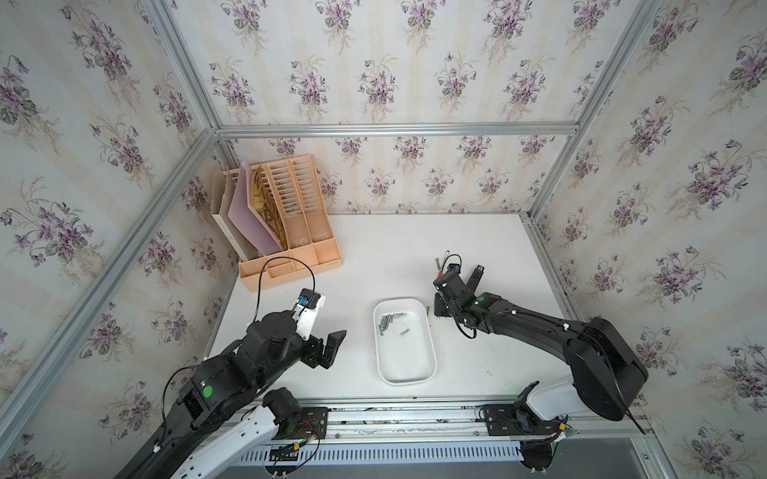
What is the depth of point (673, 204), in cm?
71.2
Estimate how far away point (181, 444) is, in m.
0.40
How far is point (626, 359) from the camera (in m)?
0.45
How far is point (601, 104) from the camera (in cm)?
89.1
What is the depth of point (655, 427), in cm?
74.0
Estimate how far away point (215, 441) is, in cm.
55.9
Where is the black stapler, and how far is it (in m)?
(473, 283), 0.988 m
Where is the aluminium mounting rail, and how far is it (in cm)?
(379, 423), 75.8 cm
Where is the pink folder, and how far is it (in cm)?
(238, 209), 83.9 cm
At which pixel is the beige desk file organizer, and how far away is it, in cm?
(289, 192), 111.2 cm
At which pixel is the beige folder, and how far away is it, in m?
(224, 183), 0.886 m
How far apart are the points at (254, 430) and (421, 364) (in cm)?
44.6
